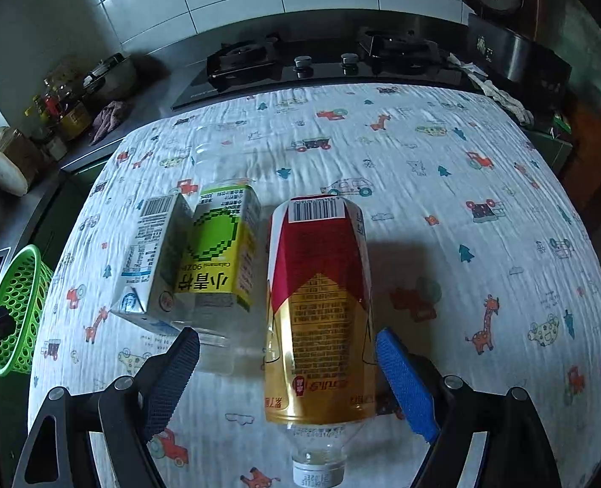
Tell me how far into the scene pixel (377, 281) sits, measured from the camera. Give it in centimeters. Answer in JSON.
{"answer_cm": 20.3}
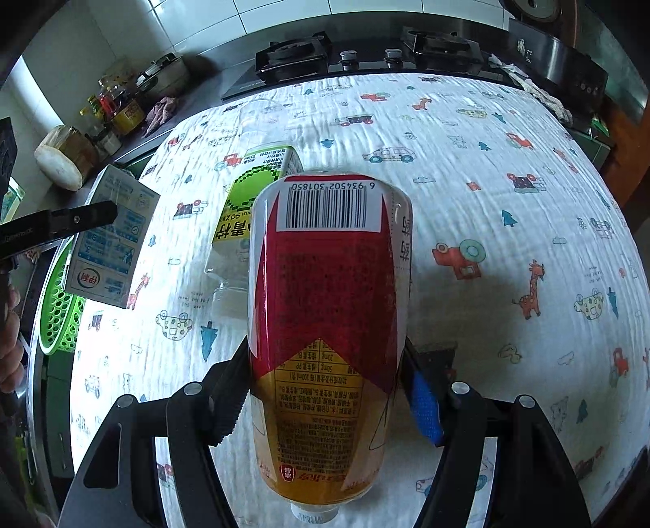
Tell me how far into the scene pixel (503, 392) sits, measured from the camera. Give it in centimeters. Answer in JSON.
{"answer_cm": 12.2}
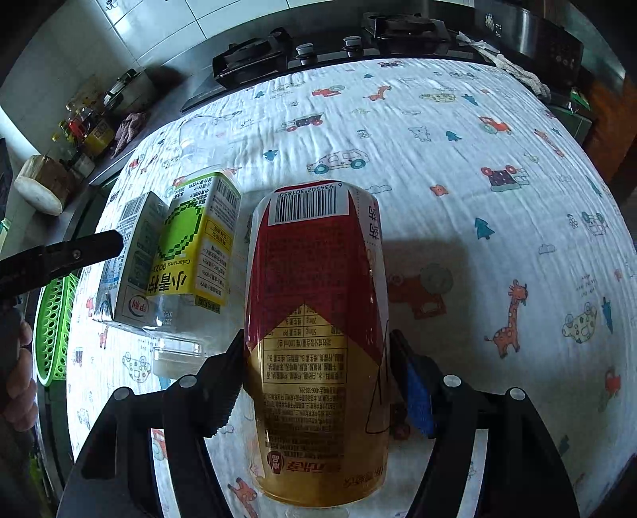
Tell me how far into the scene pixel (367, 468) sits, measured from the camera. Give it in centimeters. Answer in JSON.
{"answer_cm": 6.8}
